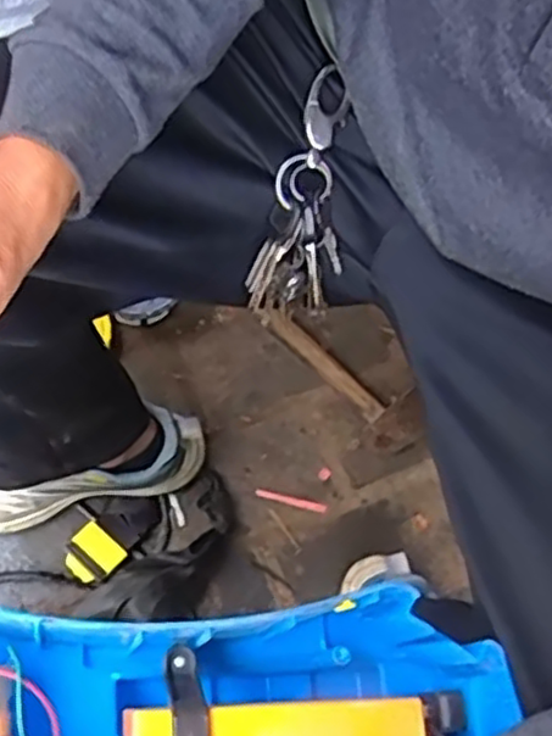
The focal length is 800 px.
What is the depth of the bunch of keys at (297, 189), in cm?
50.6
